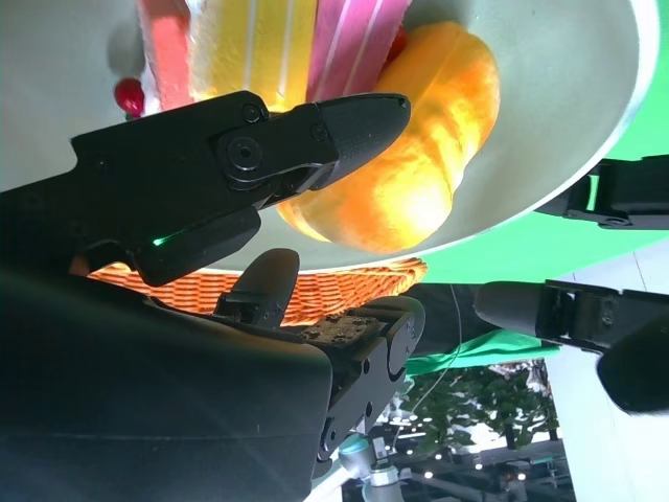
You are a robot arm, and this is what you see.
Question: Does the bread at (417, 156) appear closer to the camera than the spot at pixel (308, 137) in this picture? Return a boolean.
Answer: False

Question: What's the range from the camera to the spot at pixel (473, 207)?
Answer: The spot at pixel (473, 207) sits about 20.4 cm away.

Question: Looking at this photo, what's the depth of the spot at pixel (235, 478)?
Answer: It's roughly 6.2 cm from the lens.

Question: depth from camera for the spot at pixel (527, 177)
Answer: Approximately 17.9 cm.

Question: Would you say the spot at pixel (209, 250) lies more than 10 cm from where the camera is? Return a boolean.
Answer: False

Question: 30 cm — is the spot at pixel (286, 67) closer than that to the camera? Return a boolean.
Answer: True

